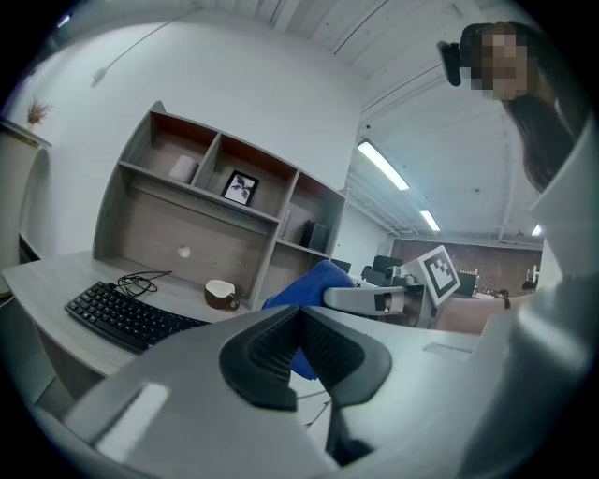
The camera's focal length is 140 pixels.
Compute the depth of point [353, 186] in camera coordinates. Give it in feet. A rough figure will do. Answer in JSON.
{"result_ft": 10}

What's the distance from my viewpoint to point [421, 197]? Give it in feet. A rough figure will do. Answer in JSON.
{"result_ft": 8}

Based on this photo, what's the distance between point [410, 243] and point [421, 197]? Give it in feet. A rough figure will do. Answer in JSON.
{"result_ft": 9}

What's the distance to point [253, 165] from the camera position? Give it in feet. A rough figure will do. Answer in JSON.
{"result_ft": 2}

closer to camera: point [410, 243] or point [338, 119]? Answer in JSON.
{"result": "point [338, 119]"}

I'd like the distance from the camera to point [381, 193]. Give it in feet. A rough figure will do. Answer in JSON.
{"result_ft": 10}

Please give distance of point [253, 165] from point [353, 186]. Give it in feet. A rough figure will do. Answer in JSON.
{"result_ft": 10}

